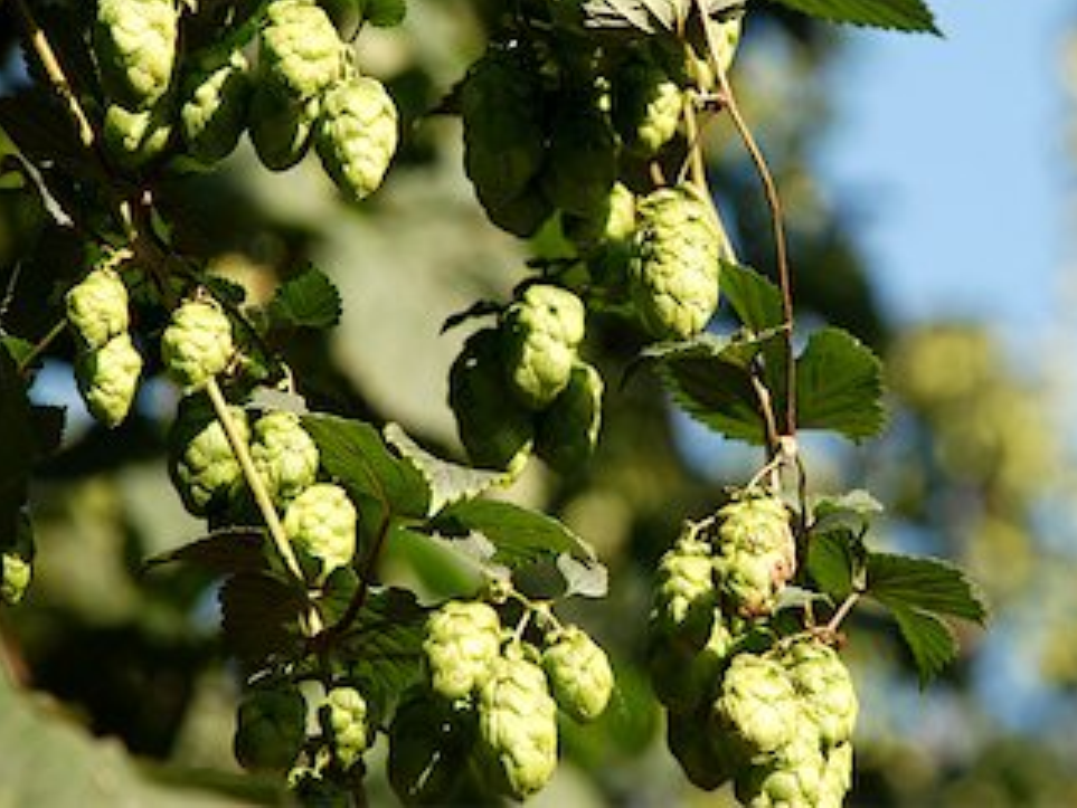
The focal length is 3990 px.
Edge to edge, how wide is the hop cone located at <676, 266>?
22 mm.
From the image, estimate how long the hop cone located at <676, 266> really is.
36 mm.
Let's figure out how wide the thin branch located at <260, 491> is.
3 mm.
